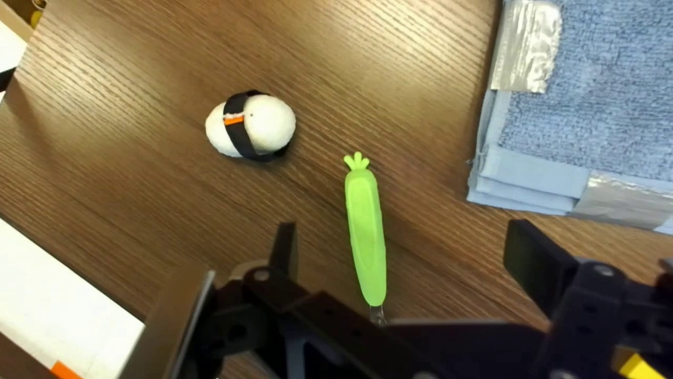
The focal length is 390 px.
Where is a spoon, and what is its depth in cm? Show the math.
Pixel: (367, 228)
Edges: (349, 240), (384, 236)
Size in the image = √((384 − 349)² + (240 − 236)²) = 35 px
Physical size ≈ 2.2 cm
Distance = focal length × physical size ÷ size in the image = 390 × 2.2 ÷ 35 = 24.5 cm
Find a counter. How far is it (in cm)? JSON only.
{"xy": [127, 211], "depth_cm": 28.6}
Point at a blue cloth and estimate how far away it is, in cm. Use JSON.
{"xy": [589, 106], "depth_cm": 20.7}
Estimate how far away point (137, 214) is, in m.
0.28
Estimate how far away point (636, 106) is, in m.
0.20
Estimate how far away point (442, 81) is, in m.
0.24
